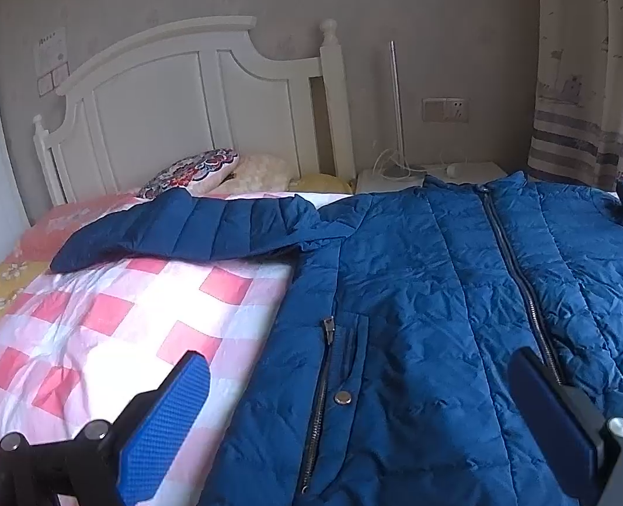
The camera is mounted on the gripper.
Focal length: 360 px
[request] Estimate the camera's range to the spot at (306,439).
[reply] approx. 0.236 m
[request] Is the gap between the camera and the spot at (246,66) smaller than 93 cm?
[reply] no
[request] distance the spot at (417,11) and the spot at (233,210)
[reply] approx. 1.009 m
